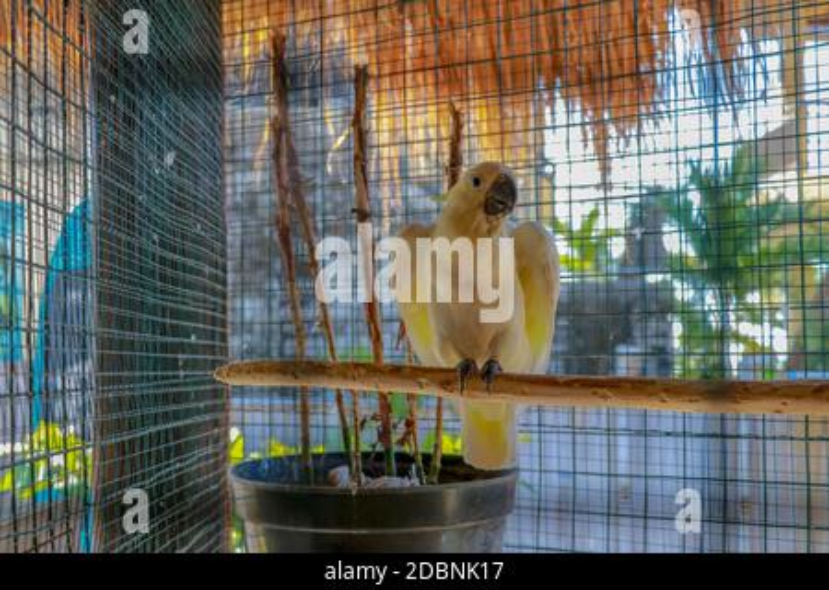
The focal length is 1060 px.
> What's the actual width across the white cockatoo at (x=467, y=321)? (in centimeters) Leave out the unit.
18.9
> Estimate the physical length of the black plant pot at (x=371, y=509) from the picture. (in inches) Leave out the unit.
12.7
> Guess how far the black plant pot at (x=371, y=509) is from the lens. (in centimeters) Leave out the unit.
123.7
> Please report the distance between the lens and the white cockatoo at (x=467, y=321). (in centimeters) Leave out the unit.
126.2
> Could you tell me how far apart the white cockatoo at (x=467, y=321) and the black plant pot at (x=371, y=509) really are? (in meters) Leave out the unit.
0.247
